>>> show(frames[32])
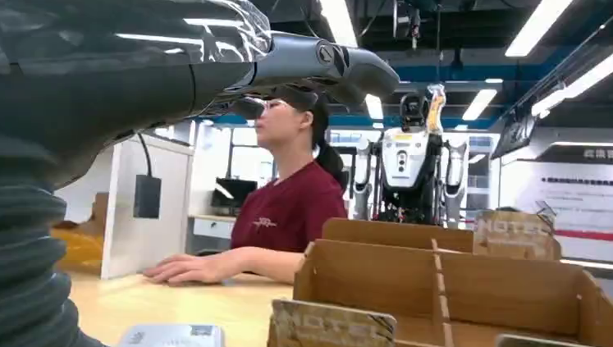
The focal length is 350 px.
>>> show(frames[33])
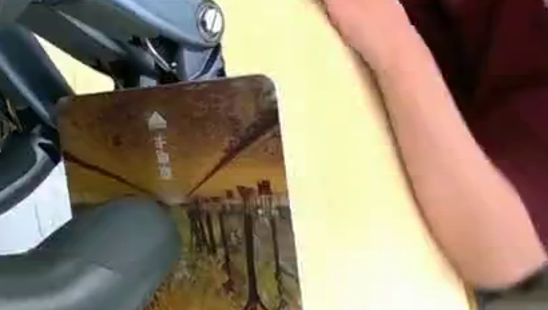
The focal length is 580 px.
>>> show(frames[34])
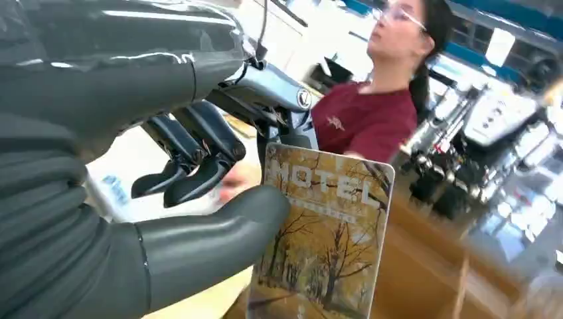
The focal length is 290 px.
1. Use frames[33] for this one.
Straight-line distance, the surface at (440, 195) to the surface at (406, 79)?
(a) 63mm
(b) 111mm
(b) 111mm
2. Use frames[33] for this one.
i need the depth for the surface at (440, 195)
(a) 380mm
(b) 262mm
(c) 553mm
(c) 553mm
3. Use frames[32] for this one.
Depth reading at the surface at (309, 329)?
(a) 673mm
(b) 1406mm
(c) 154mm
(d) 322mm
(c) 154mm
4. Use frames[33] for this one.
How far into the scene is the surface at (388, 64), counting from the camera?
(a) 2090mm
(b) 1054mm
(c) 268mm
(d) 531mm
(d) 531mm
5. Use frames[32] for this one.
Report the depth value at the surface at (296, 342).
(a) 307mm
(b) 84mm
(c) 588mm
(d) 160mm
(d) 160mm
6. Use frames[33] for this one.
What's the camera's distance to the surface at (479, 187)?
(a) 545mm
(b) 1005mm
(a) 545mm
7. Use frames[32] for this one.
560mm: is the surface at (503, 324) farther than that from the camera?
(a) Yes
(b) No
(b) No
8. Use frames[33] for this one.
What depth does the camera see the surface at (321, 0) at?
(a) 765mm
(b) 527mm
(b) 527mm
